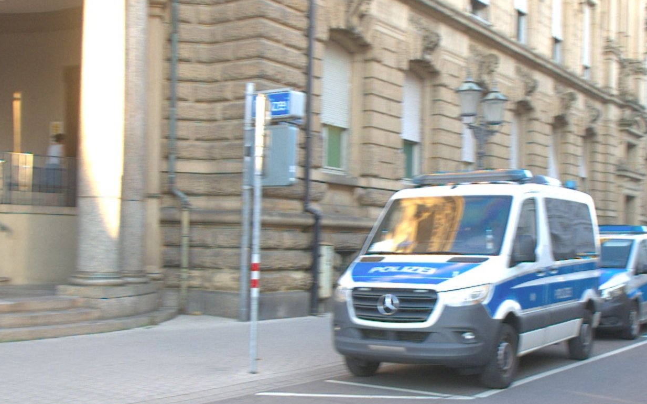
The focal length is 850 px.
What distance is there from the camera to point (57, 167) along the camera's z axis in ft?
61.1

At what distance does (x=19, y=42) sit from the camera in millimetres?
20323

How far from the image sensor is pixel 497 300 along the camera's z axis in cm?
899

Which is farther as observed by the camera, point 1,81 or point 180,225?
point 1,81

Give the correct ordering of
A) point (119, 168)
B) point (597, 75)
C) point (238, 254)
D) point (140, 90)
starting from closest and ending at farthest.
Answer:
point (119, 168) → point (140, 90) → point (238, 254) → point (597, 75)

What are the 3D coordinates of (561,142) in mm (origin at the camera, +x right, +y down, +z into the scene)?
(8867, -2120, 31523)

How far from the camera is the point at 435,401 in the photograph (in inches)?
329

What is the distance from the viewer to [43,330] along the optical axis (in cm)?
1208

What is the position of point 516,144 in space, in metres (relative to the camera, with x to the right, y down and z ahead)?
(6.49, -1.83, 28.52)

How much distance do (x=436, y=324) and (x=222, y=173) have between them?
8.59m

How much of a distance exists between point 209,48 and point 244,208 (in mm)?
3199

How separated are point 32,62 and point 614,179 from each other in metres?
24.5

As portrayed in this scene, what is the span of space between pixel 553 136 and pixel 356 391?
2425cm

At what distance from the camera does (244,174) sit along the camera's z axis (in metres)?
16.3

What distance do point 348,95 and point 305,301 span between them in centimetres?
527

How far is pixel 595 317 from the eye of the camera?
12.4 metres

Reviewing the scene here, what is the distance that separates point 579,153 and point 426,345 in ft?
83.1

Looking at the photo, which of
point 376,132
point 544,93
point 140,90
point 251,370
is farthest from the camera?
point 544,93

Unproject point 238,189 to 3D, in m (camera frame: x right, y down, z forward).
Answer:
(-1.63, -0.22, 16.29)

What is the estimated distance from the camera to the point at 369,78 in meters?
19.9

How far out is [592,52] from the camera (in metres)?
34.4

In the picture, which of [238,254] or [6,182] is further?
[6,182]

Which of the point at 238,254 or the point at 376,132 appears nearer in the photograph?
the point at 238,254
